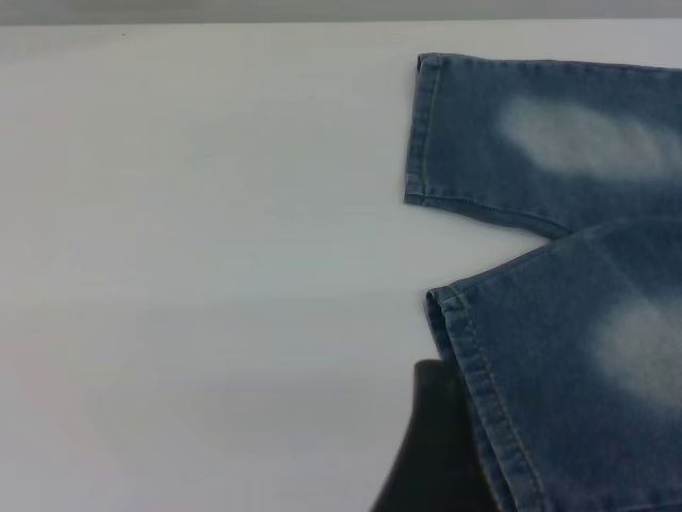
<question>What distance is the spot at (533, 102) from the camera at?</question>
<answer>62.4 cm</answer>
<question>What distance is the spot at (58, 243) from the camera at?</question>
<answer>52.7 cm</answer>
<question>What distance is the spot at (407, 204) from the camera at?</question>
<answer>56.3 cm</answer>
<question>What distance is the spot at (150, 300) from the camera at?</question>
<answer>49.9 cm</answer>
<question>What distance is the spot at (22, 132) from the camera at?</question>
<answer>59.8 cm</answer>
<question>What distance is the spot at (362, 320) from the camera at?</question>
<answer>49.3 cm</answer>
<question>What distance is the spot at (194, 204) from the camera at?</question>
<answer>55.6 cm</answer>
